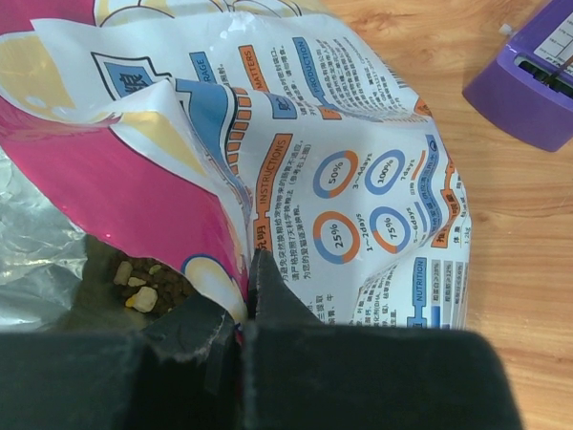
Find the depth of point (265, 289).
104 mm
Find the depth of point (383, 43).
394 mm
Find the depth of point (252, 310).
100 mm
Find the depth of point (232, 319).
91 mm
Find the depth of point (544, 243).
356 mm
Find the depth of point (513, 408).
32 mm
